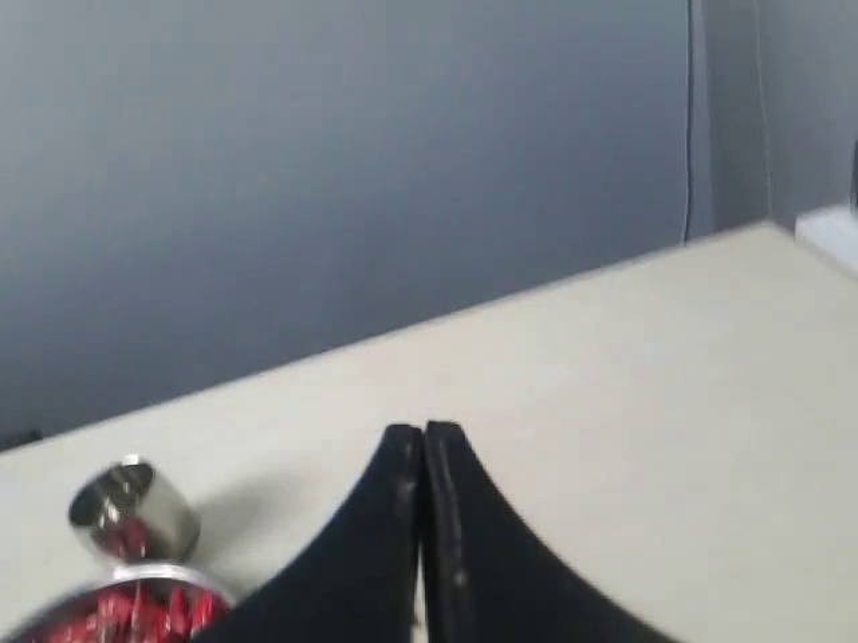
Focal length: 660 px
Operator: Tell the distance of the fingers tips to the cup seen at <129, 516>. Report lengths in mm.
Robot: approx 426mm
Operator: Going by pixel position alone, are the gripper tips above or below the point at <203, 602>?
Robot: The gripper tips appear above the point at <203, 602> in the picture.
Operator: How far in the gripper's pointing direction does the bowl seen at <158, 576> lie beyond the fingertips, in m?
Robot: That'd be 0.268m.
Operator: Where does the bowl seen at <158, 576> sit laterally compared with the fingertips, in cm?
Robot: Close to 18.4cm left.
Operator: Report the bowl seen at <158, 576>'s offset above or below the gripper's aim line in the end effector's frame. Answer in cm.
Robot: Go 27.7cm down.
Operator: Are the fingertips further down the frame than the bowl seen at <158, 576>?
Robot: No.
